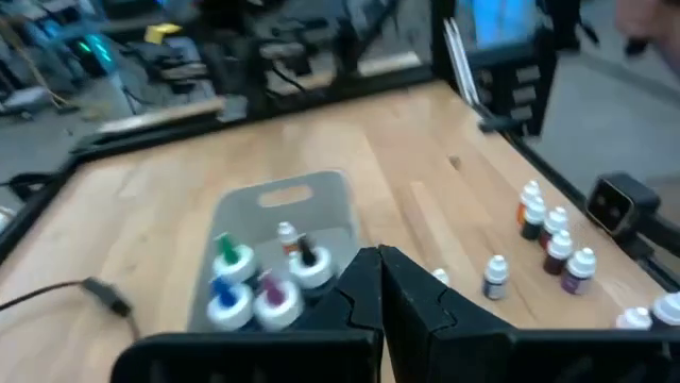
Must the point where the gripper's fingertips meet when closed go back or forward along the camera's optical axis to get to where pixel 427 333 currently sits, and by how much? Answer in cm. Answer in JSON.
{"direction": "back", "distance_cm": 4.8}

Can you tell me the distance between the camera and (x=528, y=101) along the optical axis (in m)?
0.710

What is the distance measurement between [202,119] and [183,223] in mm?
288

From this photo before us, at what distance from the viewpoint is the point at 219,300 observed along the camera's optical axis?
0.768 feet

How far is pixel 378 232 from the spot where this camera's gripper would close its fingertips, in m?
0.291

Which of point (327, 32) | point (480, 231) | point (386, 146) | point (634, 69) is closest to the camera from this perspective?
point (480, 231)

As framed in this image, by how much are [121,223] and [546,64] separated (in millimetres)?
802

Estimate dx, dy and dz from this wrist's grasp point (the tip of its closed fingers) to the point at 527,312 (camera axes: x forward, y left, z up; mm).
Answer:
(190, -152, -84)

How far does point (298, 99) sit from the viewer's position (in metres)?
0.673

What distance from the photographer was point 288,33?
0.423 metres

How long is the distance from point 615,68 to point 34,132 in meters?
4.550

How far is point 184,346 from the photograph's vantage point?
0.116ft

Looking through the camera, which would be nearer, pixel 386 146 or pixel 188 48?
pixel 188 48

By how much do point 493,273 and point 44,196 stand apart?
684 millimetres

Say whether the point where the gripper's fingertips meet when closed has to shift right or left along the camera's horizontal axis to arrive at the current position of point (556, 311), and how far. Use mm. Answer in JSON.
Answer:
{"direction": "right", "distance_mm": 175}

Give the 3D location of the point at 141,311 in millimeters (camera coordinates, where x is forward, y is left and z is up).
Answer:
(368, 217, -125)

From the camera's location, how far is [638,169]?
5.010 ft

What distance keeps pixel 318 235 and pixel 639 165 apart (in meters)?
1.800

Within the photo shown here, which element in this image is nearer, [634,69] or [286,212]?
[286,212]

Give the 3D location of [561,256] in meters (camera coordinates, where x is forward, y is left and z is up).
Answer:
(0.303, -0.194, -0.055)

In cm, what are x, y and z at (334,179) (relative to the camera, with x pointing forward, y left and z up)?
(36.0, 0.9, 1.6)

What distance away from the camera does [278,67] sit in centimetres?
44.9

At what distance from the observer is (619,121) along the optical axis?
181.5 centimetres

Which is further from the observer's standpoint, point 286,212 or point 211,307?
point 286,212

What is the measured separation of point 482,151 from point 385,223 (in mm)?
190

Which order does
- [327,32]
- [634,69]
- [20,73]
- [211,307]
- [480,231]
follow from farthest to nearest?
[20,73] → [634,69] → [327,32] → [480,231] → [211,307]

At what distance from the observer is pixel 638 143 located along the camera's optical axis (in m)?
1.666
